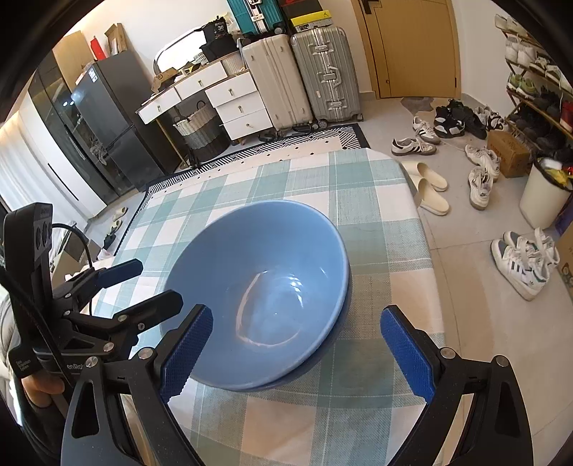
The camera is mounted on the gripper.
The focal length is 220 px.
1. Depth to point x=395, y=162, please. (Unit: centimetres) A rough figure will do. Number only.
32
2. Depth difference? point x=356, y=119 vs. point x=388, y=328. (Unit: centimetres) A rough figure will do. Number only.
116
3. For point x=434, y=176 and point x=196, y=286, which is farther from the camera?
point x=434, y=176
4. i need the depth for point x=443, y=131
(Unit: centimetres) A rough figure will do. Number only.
92
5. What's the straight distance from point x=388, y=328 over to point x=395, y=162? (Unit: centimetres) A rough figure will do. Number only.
31
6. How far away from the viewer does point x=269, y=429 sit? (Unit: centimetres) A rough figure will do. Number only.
16
